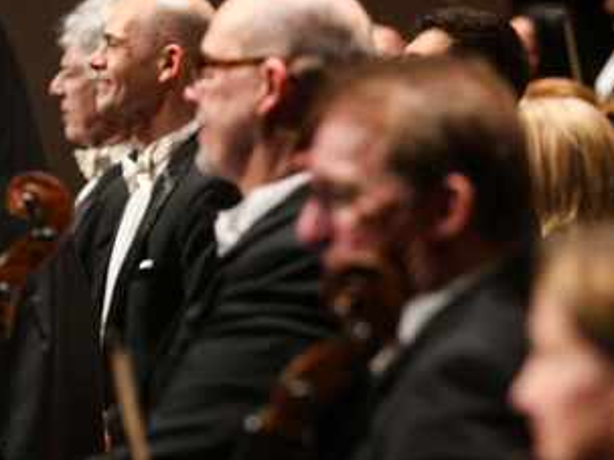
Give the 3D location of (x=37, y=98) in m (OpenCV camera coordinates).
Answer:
(-0.71, -0.35, 14.86)

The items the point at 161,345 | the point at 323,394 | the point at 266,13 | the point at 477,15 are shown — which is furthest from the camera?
the point at 477,15

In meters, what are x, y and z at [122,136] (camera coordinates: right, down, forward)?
(-0.35, -0.17, 10.52)

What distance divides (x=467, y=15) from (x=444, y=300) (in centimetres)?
432

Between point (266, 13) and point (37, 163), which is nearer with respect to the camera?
point (266, 13)

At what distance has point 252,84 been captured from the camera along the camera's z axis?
20.0 ft

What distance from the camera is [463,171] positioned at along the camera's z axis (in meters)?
5.06

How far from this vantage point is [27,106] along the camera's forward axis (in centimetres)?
836

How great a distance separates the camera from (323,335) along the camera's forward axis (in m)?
5.83

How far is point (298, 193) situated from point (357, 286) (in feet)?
2.79

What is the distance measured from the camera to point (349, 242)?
5.16 metres

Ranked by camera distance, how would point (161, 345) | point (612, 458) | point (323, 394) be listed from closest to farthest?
point (612, 458) < point (323, 394) < point (161, 345)

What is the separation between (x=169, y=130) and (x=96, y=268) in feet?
0.94

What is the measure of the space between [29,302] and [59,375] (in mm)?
120

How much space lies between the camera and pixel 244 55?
6.10 m

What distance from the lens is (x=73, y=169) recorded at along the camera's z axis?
14.8 m

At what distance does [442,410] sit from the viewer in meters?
4.79

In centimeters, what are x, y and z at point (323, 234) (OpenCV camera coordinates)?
(2, 0, 530)

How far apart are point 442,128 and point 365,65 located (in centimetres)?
38

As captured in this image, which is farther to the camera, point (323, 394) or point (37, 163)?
point (37, 163)

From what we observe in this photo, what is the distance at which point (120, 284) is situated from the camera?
8994 mm

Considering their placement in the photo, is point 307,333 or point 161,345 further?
point 161,345

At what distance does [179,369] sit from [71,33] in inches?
219
